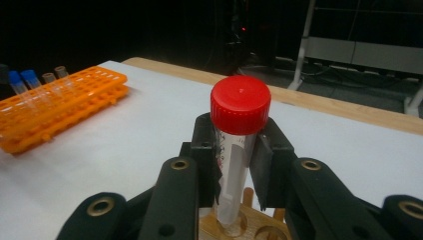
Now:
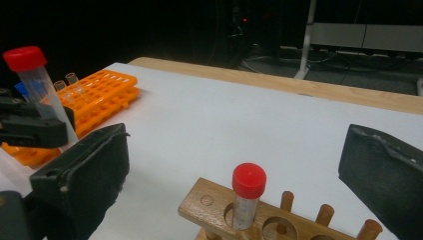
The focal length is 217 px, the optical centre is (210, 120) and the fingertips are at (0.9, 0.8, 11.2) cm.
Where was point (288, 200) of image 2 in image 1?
[249, 195]
